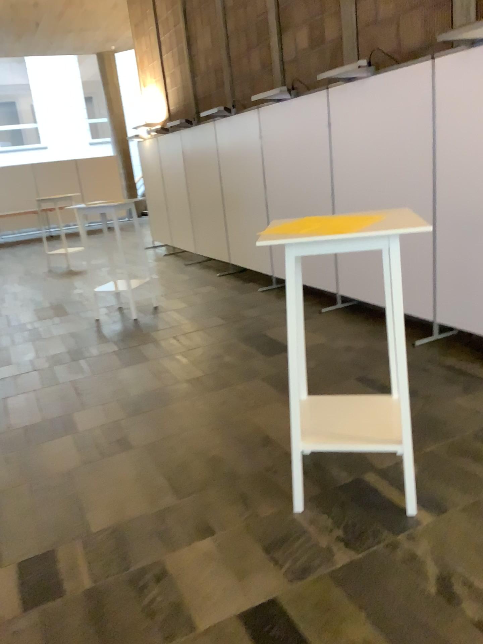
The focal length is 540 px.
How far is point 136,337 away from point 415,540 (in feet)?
10.9

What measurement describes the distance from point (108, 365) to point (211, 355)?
829 millimetres

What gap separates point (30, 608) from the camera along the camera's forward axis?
6.38 feet

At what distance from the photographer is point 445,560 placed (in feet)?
6.38

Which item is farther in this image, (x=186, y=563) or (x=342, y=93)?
(x=342, y=93)

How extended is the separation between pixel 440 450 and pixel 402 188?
2.11 meters

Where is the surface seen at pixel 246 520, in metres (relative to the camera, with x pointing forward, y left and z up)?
(2.28, -0.02, -0.85)

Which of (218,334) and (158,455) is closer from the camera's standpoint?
(158,455)

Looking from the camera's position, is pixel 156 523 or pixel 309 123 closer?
pixel 156 523

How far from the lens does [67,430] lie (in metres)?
3.26

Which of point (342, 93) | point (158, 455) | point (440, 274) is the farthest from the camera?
point (342, 93)

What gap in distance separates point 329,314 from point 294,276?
8.43ft

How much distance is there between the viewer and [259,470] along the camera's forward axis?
2629 millimetres

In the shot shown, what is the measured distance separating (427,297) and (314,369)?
1.09m

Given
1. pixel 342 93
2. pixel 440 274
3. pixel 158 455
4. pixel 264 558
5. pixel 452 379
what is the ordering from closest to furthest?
pixel 264 558
pixel 158 455
pixel 452 379
pixel 440 274
pixel 342 93

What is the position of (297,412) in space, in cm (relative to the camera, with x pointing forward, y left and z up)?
(223, -23, -38)

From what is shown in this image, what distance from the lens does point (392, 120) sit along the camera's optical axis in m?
3.92

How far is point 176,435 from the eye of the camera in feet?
10.0

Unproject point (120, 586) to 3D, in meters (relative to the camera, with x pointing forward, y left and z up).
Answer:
(1.99, 0.45, -0.99)

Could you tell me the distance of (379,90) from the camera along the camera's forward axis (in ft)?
13.1

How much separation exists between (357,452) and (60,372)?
2.60 m

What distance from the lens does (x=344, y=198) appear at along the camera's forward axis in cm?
461

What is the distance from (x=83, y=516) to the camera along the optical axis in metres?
2.43
